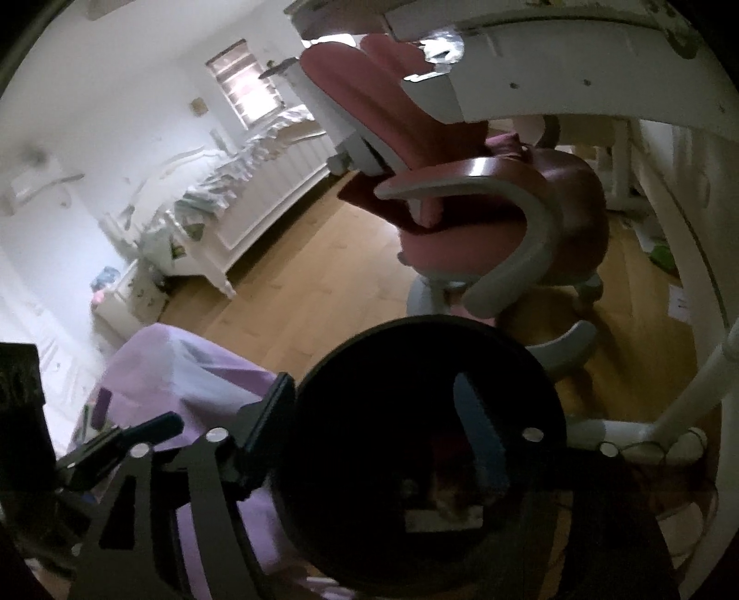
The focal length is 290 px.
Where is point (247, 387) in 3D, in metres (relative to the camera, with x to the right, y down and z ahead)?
(-0.180, 0.113, 0.374)

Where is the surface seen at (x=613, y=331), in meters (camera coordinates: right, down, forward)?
(0.695, 0.061, 0.598)

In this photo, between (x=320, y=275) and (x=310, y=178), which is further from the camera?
(x=310, y=178)

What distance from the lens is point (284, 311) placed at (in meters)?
1.35

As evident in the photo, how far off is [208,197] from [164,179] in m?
2.28

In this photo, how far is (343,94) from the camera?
30.3cm

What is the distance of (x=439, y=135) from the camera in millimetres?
360

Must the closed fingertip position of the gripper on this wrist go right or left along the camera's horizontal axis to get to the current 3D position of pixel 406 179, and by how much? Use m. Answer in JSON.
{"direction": "right", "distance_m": 0.044}

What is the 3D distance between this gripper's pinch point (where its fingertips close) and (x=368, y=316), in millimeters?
959

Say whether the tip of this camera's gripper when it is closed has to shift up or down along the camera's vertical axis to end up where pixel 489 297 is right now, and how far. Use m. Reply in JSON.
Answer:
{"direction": "up", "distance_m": 0.054}

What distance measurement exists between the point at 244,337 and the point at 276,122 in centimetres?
168.5

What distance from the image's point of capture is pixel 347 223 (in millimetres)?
1730

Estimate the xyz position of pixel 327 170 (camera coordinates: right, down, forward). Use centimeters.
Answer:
(-39.3, -122.3, 226.7)

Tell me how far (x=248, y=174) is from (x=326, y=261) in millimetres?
868

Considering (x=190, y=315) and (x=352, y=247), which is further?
(x=190, y=315)

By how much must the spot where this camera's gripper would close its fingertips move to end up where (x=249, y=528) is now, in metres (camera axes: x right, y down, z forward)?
(-0.115, 0.167, 0.059)

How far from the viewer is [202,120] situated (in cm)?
285.4

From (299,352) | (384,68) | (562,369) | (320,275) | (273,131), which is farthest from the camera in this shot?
(273,131)

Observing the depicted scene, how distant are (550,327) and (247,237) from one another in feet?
5.88

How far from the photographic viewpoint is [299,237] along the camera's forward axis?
1891 millimetres

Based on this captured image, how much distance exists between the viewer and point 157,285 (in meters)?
2.48

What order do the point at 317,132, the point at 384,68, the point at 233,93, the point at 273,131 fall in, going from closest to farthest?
the point at 384,68
the point at 273,131
the point at 317,132
the point at 233,93

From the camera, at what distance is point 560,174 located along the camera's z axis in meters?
0.44

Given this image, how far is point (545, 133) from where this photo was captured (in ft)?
1.69

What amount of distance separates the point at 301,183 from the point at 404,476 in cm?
219.6

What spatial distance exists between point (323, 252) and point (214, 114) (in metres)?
3.52

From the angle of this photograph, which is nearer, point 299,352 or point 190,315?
point 299,352
